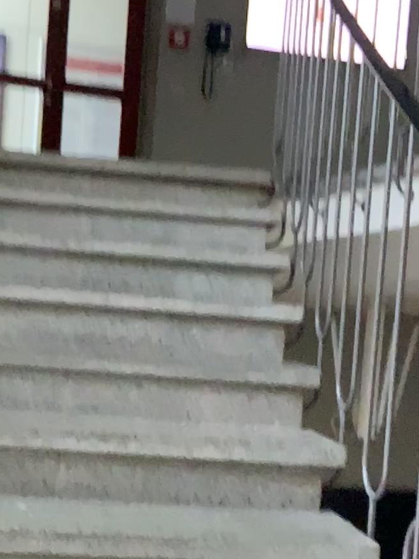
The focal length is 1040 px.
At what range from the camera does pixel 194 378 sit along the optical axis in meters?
2.64

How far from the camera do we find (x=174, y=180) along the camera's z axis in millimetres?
3889

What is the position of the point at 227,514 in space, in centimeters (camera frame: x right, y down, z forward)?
(4, 50, 218)

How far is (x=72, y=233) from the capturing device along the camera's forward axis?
11.3ft

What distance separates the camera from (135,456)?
7.62ft

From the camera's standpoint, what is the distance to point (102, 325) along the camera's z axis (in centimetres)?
285

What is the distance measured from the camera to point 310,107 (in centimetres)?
364

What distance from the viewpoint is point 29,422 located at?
239 cm

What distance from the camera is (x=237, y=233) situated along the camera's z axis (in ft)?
11.6

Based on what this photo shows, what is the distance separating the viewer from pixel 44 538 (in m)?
1.98
